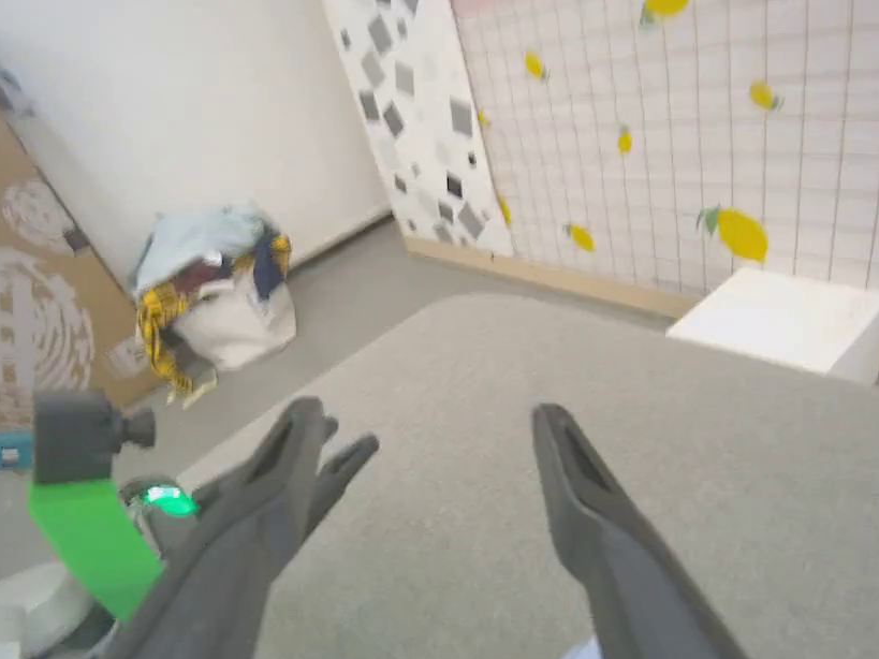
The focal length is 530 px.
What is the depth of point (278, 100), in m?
1.848
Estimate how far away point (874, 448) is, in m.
0.306
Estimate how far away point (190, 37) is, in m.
1.648
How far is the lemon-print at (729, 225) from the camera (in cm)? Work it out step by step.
True span ≈ 11.9 cm
Edge pixels: (709, 208), (766, 256)
Span in the image = √((766 − 709)² + (256 − 208)²) = 75 px
Distance = focal length × true span / span in the image = 530 × 11.9 / 75 = 84.1 cm
